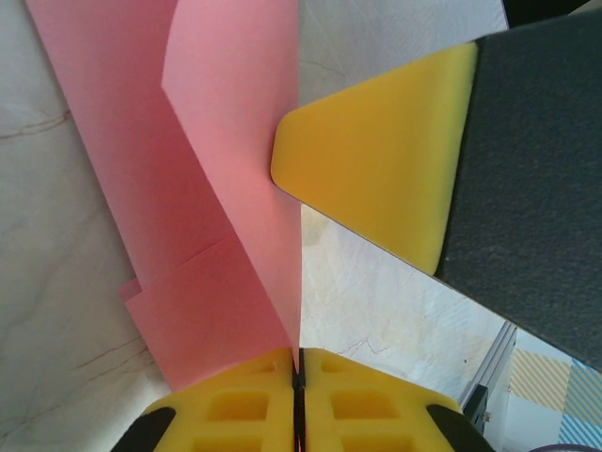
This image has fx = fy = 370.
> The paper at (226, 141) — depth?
~9.7 cm
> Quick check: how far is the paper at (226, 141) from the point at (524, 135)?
~6.8 cm
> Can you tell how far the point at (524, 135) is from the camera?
~5.4 cm
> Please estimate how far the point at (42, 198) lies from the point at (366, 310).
~14.3 cm
